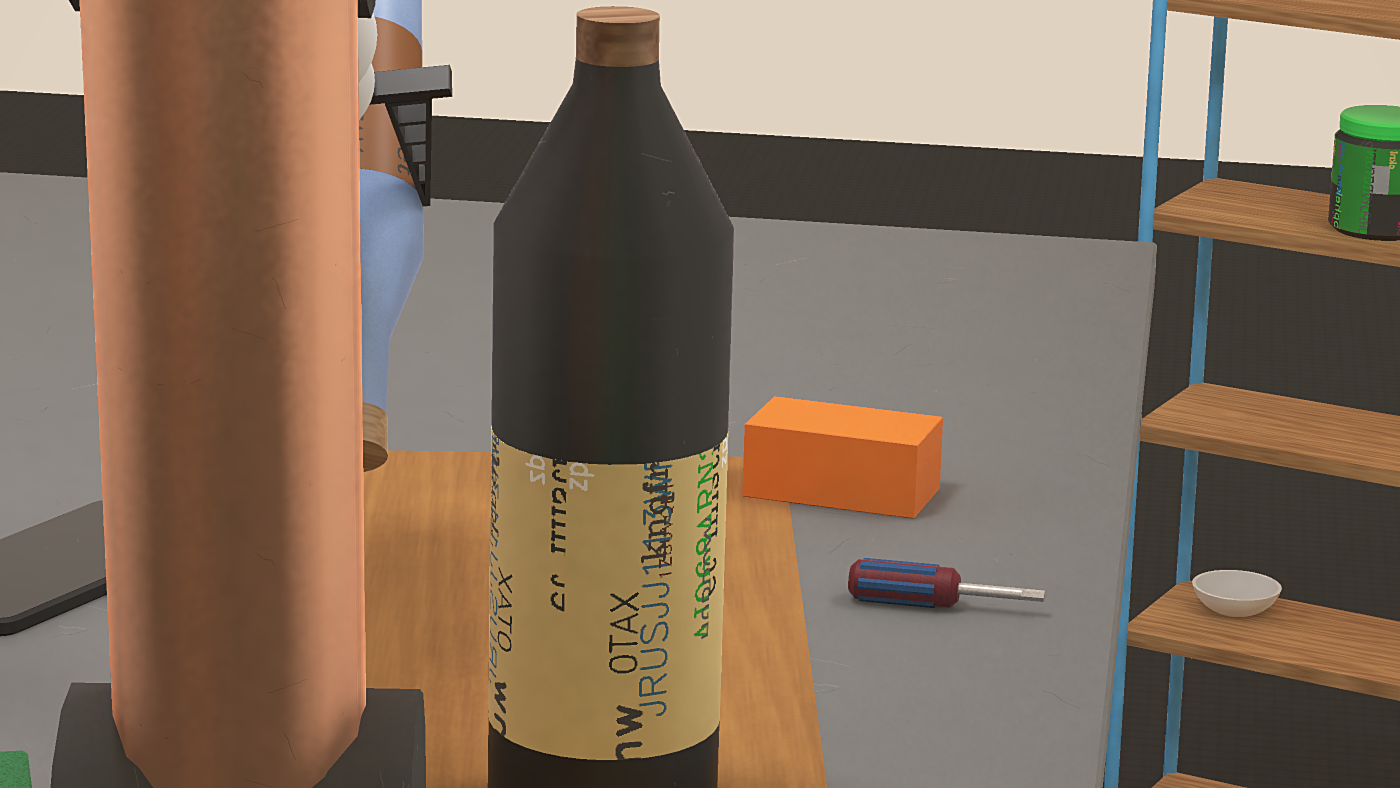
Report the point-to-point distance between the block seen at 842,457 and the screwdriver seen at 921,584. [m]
0.14 m
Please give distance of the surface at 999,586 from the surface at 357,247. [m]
0.66 m
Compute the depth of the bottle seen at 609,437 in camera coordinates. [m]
1.38 m
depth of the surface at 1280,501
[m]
4.43 m
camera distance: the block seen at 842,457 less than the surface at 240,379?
no
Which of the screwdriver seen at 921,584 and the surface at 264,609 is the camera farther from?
the screwdriver seen at 921,584
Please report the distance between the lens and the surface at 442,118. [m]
6.16 m
